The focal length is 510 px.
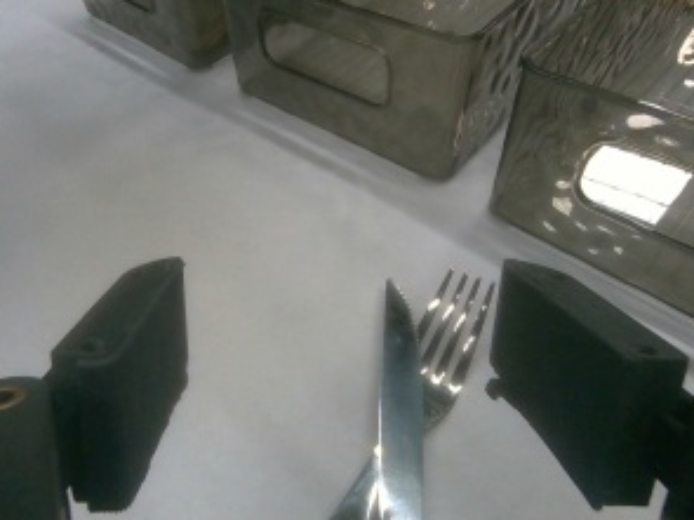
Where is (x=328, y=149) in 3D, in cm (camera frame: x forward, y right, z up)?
(27.9, -1.1, 6.0)

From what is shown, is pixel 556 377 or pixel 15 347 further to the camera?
pixel 15 347

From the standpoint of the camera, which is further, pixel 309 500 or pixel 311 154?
pixel 311 154

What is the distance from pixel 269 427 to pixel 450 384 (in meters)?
0.067

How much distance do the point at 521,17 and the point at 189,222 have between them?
0.576ft

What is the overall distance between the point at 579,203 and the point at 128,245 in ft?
0.650

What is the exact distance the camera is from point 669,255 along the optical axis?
198 millimetres

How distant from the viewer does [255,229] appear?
0.243 meters

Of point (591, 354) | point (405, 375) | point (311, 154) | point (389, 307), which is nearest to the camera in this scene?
point (591, 354)

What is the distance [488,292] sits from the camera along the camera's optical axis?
202 millimetres

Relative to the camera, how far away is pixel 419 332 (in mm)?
204

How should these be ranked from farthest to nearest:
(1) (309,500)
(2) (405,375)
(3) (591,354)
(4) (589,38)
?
(4) (589,38) → (2) (405,375) → (1) (309,500) → (3) (591,354)

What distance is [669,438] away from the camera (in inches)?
2.86

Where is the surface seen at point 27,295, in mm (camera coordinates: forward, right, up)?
(219, -146, -16)

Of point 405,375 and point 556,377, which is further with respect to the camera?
point 405,375

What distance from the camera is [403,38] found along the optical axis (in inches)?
8.41

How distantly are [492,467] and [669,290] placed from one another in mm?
99

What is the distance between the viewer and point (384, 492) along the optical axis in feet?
0.533

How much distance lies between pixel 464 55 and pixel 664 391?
16.6cm

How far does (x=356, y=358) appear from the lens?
20.0 cm

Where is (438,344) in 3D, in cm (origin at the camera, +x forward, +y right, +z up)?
(20.1, 3.5, -3.3)

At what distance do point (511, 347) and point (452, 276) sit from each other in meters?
0.126

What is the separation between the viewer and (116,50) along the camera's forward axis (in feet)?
1.160
